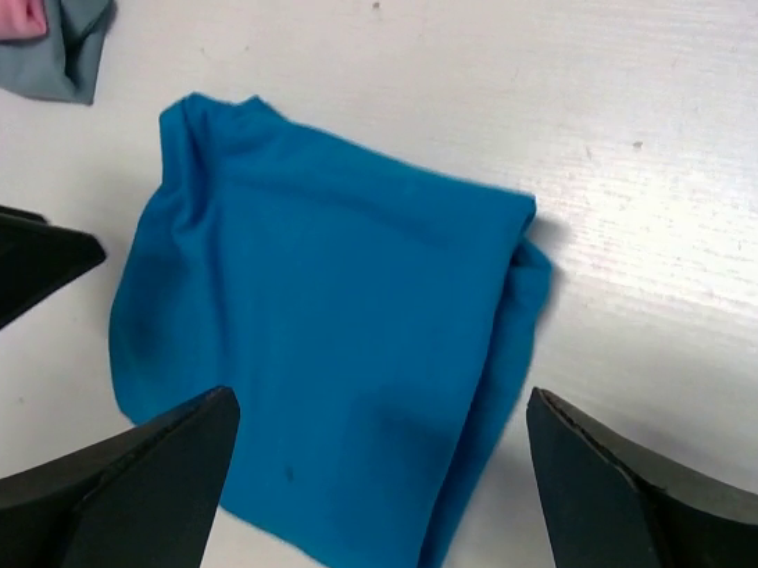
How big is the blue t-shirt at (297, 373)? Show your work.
Physical span ≈ 20.3 cm
Edge pixels: (245, 520), (376, 152)
Span in the image = √((376 - 245)² + (520 - 152)²) = 391 px
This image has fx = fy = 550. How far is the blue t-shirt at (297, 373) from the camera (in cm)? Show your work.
Depth = focal length × physical span / span in the image = 550 × 20.3 / 391 = 28.6 cm
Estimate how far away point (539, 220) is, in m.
0.242
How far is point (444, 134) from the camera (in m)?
0.262
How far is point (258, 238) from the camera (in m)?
0.285
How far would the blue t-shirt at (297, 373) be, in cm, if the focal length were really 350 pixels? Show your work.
Depth = focal length × physical span / span in the image = 350 × 20.3 / 391 = 18.2 cm
